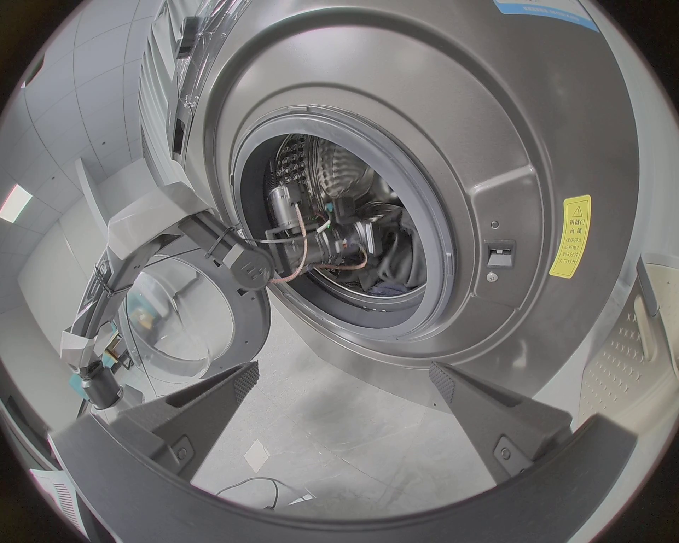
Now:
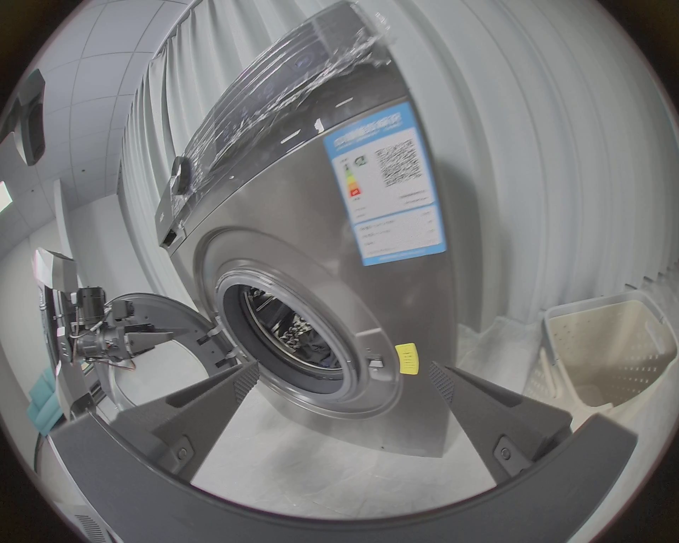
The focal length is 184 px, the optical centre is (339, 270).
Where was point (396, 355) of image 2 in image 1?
[558, 226]
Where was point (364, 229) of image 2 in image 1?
out of view
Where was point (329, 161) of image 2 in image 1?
out of view
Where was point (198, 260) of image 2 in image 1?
[209, 144]
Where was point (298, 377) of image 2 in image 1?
[341, 307]
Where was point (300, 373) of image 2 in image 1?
[343, 302]
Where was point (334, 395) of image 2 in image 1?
[394, 330]
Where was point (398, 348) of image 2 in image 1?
[567, 207]
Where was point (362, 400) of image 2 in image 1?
[439, 338]
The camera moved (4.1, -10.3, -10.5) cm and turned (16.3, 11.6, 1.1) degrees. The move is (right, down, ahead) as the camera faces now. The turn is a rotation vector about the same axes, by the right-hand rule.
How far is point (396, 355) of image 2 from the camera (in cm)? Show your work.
Match in image 1: (558, 226)
Lens distortion: too large to triangulate
Depth by eye ~ 19.6 cm
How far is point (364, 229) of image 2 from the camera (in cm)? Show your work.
Match in image 1: out of view, so can't triangulate
Depth by eye ~ 14.7 cm
